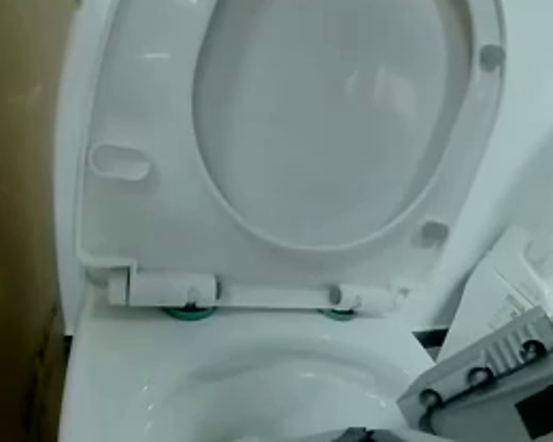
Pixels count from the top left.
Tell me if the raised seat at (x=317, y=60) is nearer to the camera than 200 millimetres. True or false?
False.

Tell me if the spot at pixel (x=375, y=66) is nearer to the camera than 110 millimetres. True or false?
False.

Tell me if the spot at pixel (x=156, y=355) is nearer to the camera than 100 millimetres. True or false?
False.

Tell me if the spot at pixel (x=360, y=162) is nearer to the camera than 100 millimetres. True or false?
False.

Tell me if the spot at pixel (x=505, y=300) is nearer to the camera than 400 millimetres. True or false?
False.

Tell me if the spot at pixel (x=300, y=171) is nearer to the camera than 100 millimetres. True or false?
False.

